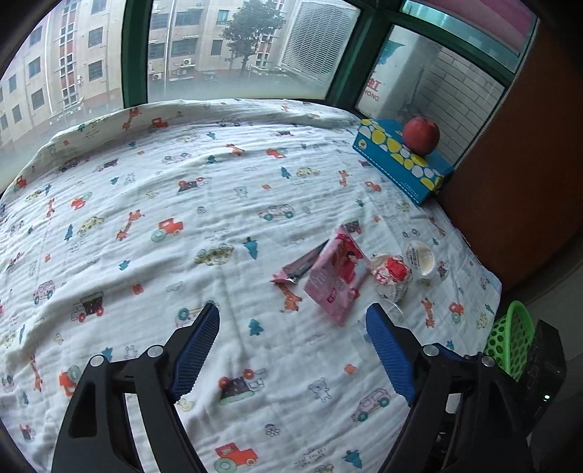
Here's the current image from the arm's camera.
(1) Say how much deeper the red apple @ column 421, row 135 sits than the pink wrapper @ column 337, row 278. A rough figure will do.
Solution: 10 centimeters.
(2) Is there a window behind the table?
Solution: Yes, there are windows behind the table.
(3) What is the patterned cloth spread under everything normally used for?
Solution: Covering a table
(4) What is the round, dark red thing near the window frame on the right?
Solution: It looks like an apple
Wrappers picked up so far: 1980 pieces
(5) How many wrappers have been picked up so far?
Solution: So far, 1980 pieces have been picked up.
